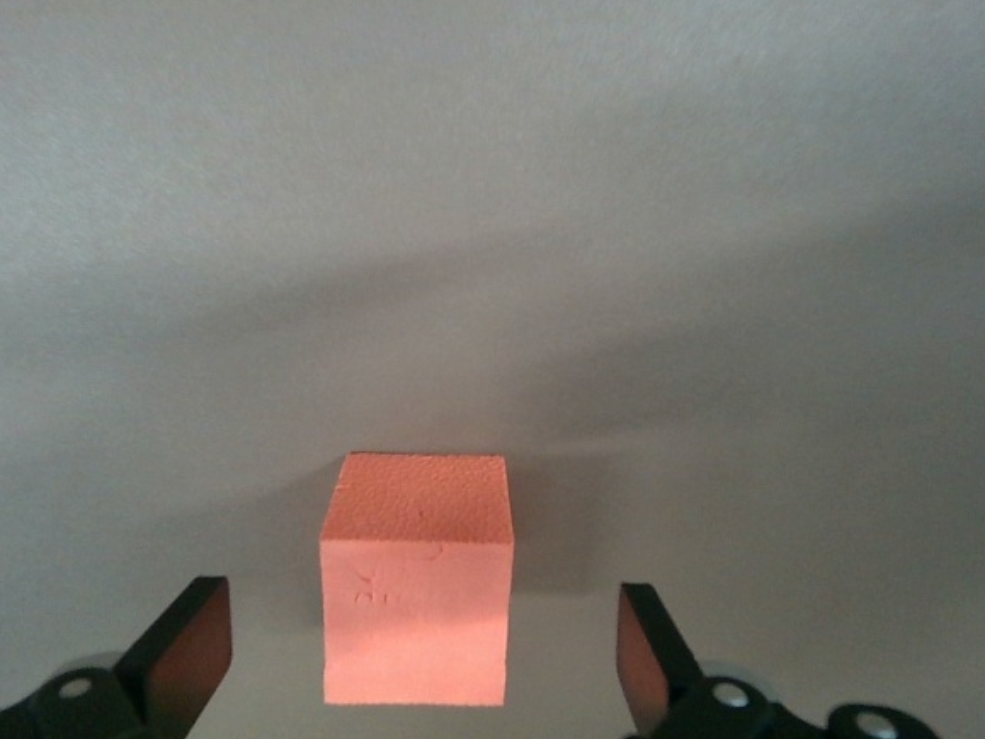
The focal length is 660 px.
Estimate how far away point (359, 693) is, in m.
0.205
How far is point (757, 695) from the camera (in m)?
0.104
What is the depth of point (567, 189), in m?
0.219
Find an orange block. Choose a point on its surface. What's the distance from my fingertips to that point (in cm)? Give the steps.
Where the fingertips would meet: at (424, 619), depth ~ 16.4 cm
Orange block: at (419, 574), depth ~ 19.2 cm
Ahead = object depth - fingertip depth = 19.2 - 16.4 = 2.8 cm
Right of the fingertips ~ -0.3 cm
Down from the fingertips ~ -0.3 cm
Straight-line distance = sqrt(ahead**2 + right**2 + down**2) = sqrt(2.8**2 + (-0.3)**2 + (-0.3)**2) = 2.8 cm
